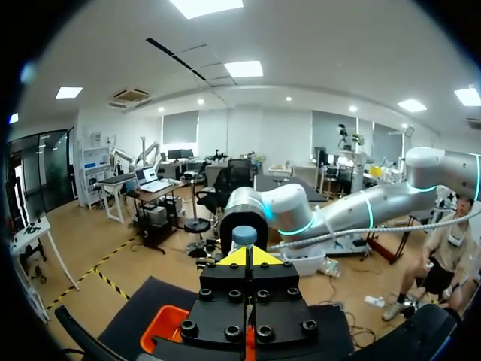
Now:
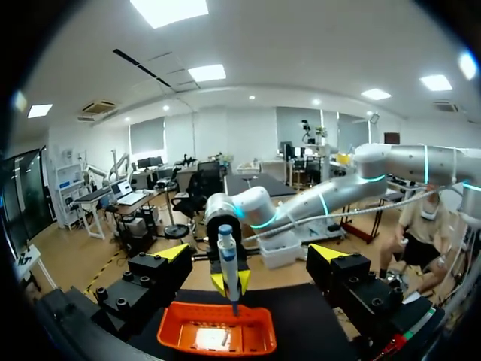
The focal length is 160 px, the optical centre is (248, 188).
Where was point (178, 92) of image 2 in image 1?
[214, 86]
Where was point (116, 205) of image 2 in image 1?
[137, 191]
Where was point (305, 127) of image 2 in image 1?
[342, 132]
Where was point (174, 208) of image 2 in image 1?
[199, 202]
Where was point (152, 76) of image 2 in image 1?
[188, 68]
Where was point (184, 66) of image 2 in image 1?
[220, 60]
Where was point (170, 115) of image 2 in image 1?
[205, 109]
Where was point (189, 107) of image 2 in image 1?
[224, 103]
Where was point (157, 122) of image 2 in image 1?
[191, 115]
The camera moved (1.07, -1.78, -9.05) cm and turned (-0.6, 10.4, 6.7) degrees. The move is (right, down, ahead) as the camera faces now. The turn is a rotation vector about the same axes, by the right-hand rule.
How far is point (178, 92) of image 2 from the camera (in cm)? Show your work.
In image 1: (214, 86)
Lens distortion: too large to triangulate
Depth: about 287.3 cm
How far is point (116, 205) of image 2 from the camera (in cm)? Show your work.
In image 1: (137, 191)
Lens distortion: too large to triangulate
Depth: about 138.5 cm
